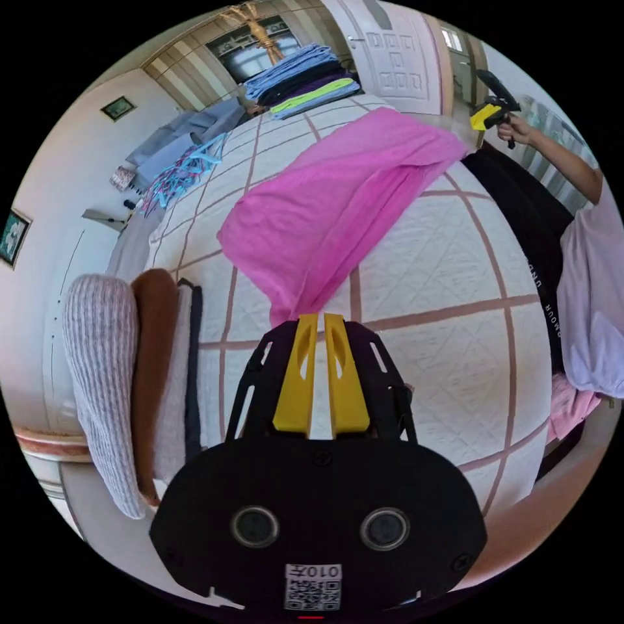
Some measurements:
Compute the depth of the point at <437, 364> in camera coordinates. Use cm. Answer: The depth is 17.5 cm.
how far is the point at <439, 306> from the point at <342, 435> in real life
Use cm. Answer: 19.8 cm
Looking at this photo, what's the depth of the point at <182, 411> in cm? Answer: 23.1 cm or so.
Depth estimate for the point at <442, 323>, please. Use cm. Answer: It's roughly 18.3 cm from the lens.
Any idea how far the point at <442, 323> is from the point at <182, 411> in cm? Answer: Looks like 39.8 cm.
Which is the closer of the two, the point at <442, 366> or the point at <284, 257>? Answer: The point at <442, 366>, I think.
